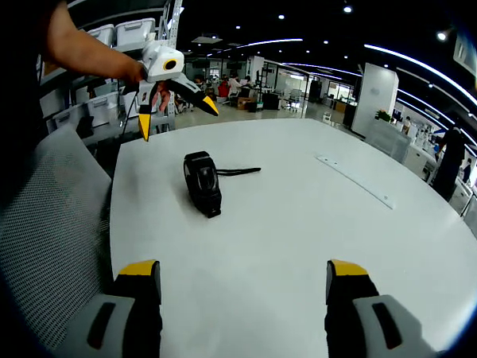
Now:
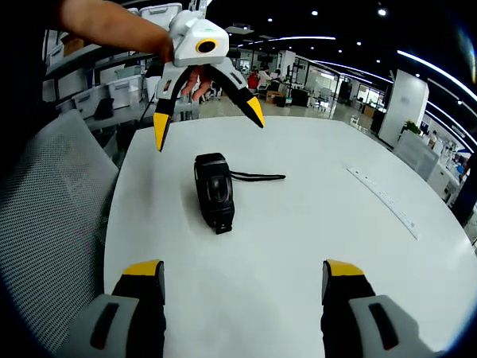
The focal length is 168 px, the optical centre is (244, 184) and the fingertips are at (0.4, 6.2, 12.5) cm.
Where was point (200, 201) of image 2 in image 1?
[191, 194]
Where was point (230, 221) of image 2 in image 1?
[218, 205]
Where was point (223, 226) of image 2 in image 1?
[214, 210]
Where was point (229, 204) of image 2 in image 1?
[216, 190]
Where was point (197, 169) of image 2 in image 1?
[187, 165]
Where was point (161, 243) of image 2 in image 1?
[159, 236]
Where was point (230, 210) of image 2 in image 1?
[217, 196]
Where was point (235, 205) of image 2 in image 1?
[221, 193]
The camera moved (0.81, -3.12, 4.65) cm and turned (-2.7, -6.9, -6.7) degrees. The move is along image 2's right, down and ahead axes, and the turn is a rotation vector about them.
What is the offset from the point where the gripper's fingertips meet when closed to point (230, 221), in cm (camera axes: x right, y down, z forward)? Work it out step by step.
In image 1: (218, 205)
Lens distortion: small
Corrected for the turn = (218, 205) rotated by (2.7, 6.9, 6.7) degrees = (237, 195)
Shift in y = 195 − 221 = -26 px
Pixels from centre = 195 − 184 = 11 px
Depth = (focal length × move down − pixels from centre × move ahead) / shift = (168 × (-3.12) − 11 × 4.65) / (-26) = (-524.16 − 51.15) / (-26) = -575.31 / (-26) = 22.1 cm
Right of the camera = (x − centre x) × depth / focal length = (230 − 244) × 22.1 / 168 = -1.8 cm
Down from the camera = (y − centre y) × depth / focal length = (221 − 184) × 22.1 / 168 = 4.9 cm
Offset = (right, down, depth) − fingertips = (-1.8, 4.9, 22.1) − (0.4, 6.2, 12.5) = (-2.2, -1.3, 9.6) cm
Would the fingertips close on that exact spot? no
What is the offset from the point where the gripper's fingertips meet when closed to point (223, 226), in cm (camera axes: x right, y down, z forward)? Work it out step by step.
In image 1: (214, 210)
Lens distortion: small
Corrected for the turn = (214, 210) rotated by (2.7, 6.9, 6.7) degrees = (232, 199)
Shift in y = 199 − 226 = -27 px
Pixels from centre = 199 − 184 = 15 px
Depth = (focal length × move down − pixels from centre × move ahead) / shift = (168 × (-3.12) − 15 × 4.65) / (-27) = (-524.16 − 69.75) / (-27) = -593.91 / (-27) = 22.0 cm
Right of the camera ≈ -2.7 cm
Down from the camera ≈ 5.7 cm
Offset = (right, down, depth) − fingertips = (-2.7, 5.7, 22.0) − (0.4, 6.2, 12.5) = (-3.1, -0.5, 9.5) cm
Would the fingertips close on that exact spot? no
